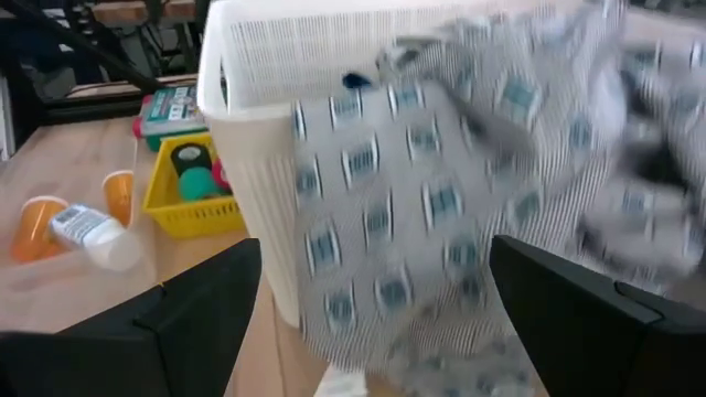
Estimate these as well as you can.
Question: Checking: how far is pixel x=579, y=365 from my camera right now?
Answer: about 7.3 centimetres

Question: Checking: how far is pixel x=33, y=254 from my camera right now?
Answer: about 36.4 centimetres

Question: Checking: how far is pixel x=24, y=96 from my camera right now?
Answer: about 58.9 centimetres

Question: Checking: how far is pixel x=216, y=45 from my camera right now?
Answer: about 31.2 centimetres

Question: Checking: how far is pixel x=598, y=278 from my camera right now?
Answer: about 7.7 centimetres

Question: Checking: how far is pixel x=375, y=164 from my camera right now?
Answer: about 15.8 centimetres

